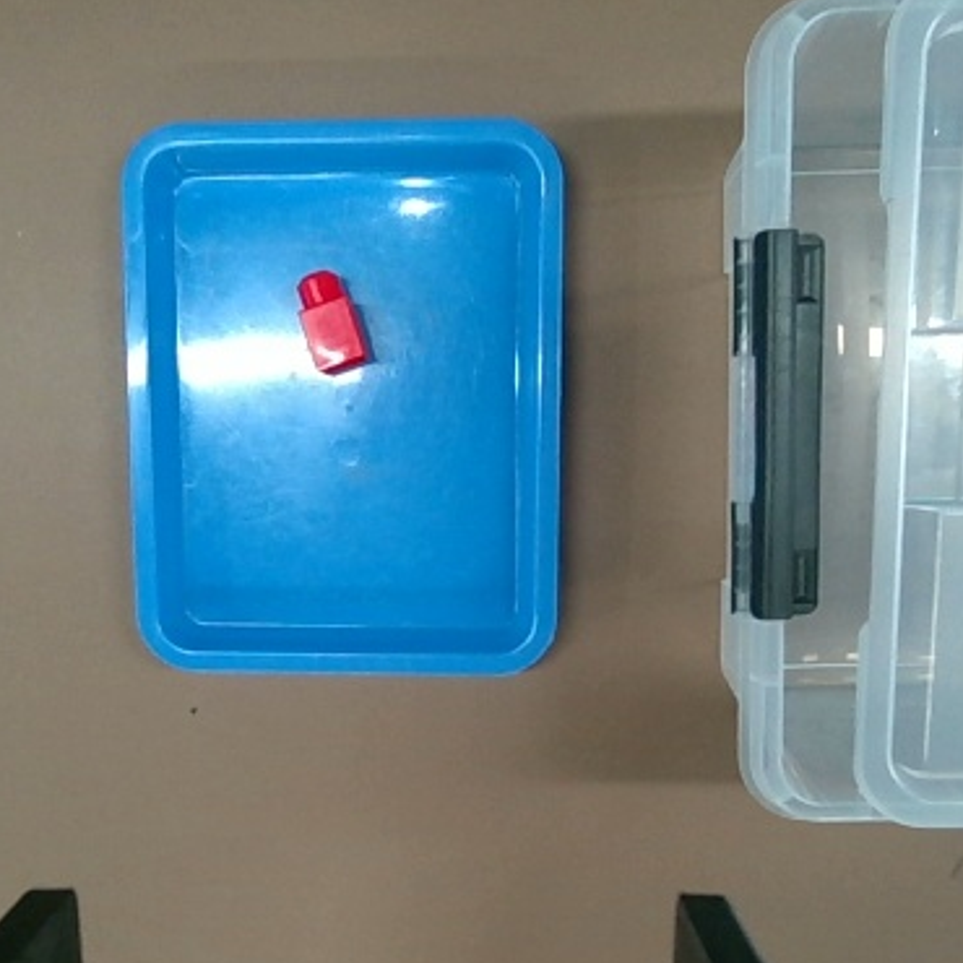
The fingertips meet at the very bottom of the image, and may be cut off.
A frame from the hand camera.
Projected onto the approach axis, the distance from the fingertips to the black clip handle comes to 29.8 cm.
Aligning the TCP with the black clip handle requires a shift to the right.
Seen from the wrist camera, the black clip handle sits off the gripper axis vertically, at 10.5 cm up.
